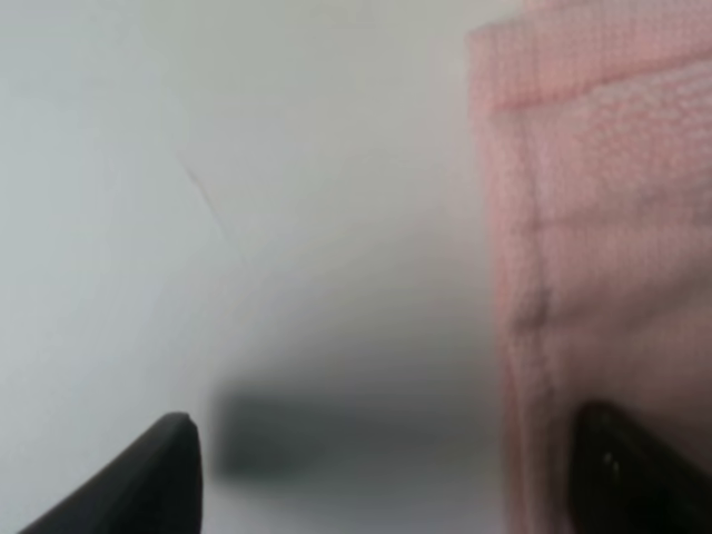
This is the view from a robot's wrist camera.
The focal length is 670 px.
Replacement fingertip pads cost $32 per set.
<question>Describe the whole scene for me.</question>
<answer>A pink woven cloth with hemmed edges fills the right side, next to a smooth whitish surface on the left. Two black gripper tips come in from the bottom corners, and there's a blurry dark shadow or reflection between them. The whole shot is close up and soft in focus.</answer>
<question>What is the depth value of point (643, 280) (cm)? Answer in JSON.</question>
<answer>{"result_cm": 10.2}</answer>
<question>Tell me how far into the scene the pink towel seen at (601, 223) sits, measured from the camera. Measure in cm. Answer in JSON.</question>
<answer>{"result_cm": 10.2}</answer>
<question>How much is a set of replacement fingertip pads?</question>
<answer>$32 per set</answer>
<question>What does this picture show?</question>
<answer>A blurry close-up of a pink cloth with a stitched hem beside a smooth pale surface, with two dark gripper tips at the bottom.</answer>
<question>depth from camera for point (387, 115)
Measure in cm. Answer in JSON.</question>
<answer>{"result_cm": 10.6}</answer>
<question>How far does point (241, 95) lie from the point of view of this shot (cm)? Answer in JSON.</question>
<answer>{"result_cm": 10.6}</answer>
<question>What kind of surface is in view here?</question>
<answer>It's a smooth, plain white or light grey surface with a soft sheen.</answer>
